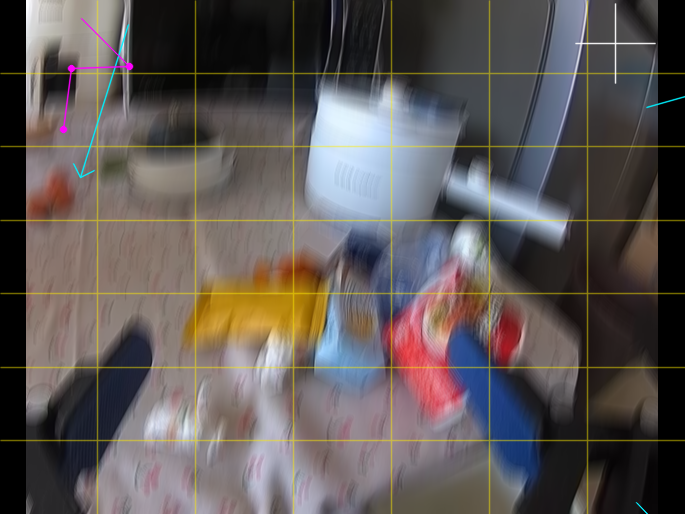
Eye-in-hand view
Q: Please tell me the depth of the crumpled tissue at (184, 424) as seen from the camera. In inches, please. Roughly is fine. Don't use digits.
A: nine inches
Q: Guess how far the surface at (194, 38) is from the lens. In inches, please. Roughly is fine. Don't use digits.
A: nineteen inches
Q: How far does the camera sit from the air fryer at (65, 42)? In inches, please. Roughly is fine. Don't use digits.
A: sixteen inches
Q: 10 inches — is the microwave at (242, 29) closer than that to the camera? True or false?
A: false
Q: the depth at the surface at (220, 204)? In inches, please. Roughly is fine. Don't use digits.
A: twenty inches
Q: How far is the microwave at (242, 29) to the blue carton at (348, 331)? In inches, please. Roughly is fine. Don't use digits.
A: twenty inches
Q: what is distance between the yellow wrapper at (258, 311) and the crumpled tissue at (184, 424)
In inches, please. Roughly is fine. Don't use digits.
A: four inches
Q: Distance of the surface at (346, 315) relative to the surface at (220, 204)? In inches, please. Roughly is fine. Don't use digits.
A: twelve inches
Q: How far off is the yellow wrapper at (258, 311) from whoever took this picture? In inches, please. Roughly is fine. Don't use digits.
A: twelve inches
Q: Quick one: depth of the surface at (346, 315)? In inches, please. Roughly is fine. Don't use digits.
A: thirteen inches
